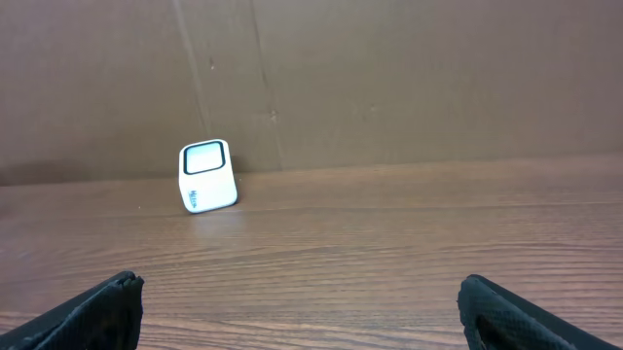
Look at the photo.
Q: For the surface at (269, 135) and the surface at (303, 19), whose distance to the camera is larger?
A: surface at (269, 135)
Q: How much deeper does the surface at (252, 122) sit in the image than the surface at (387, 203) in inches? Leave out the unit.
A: 5.7
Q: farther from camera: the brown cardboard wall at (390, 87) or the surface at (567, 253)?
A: brown cardboard wall at (390, 87)
